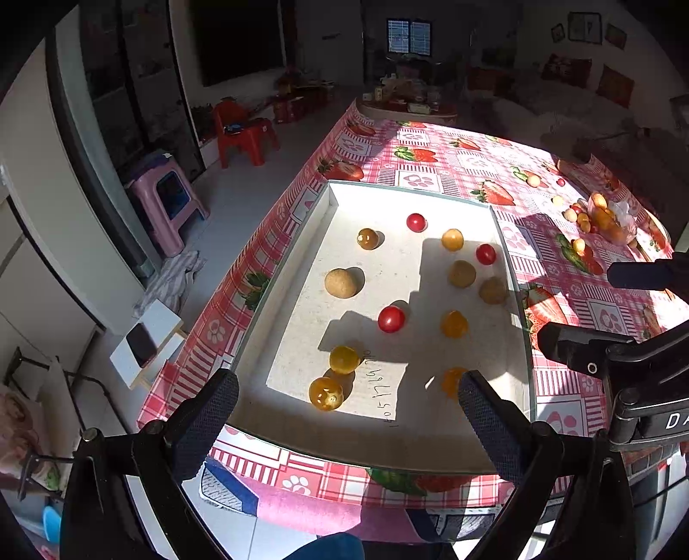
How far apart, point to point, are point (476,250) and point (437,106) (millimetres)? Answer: 1803 millimetres.
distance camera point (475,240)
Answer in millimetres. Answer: 284 millimetres.
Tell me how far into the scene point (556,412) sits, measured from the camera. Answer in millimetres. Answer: 155 millimetres.
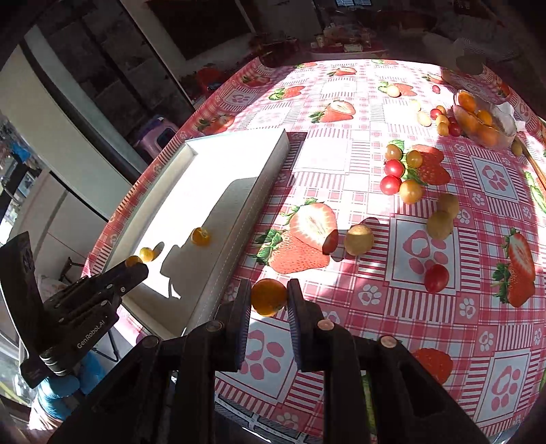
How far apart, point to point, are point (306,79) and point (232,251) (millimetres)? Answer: 488 millimetres.
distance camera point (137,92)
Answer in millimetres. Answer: 1196 millimetres.
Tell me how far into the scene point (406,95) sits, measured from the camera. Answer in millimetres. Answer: 268 millimetres.
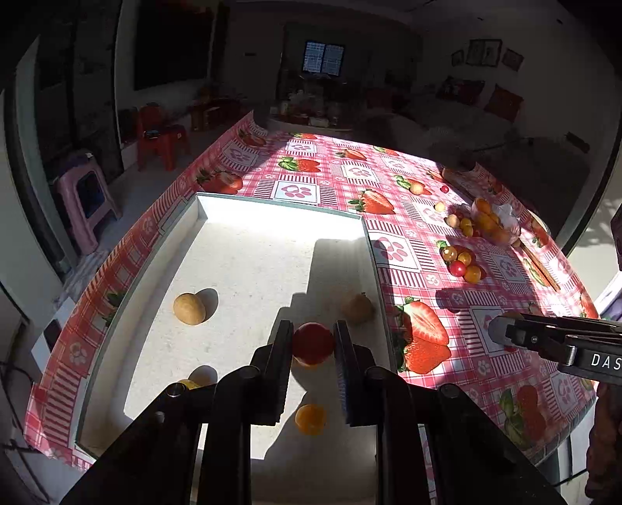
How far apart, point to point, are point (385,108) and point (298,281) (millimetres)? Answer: 3568 millimetres.
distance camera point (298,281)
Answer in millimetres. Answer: 231 millimetres.
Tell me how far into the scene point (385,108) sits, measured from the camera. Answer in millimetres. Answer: 2791 millimetres.
